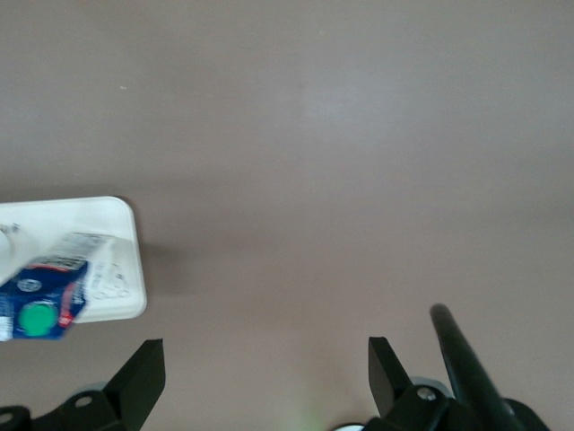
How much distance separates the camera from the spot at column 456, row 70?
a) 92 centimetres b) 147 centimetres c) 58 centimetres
c) 58 centimetres

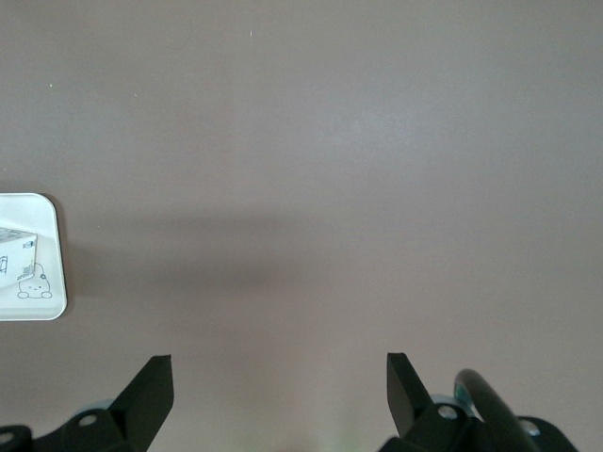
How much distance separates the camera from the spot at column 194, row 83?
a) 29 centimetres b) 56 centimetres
b) 56 centimetres

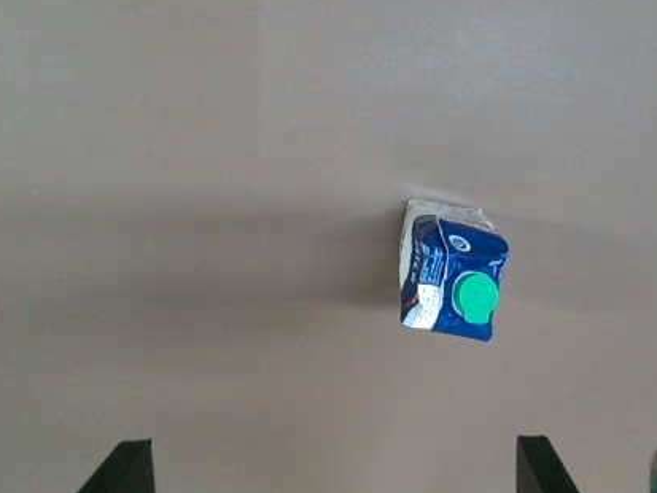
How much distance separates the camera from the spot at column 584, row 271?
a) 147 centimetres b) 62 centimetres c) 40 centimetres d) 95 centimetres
b) 62 centimetres

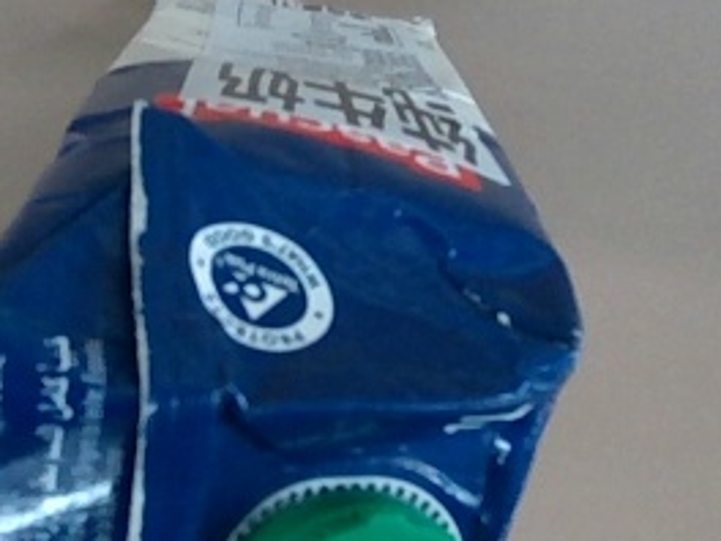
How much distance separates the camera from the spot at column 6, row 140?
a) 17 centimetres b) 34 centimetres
b) 34 centimetres

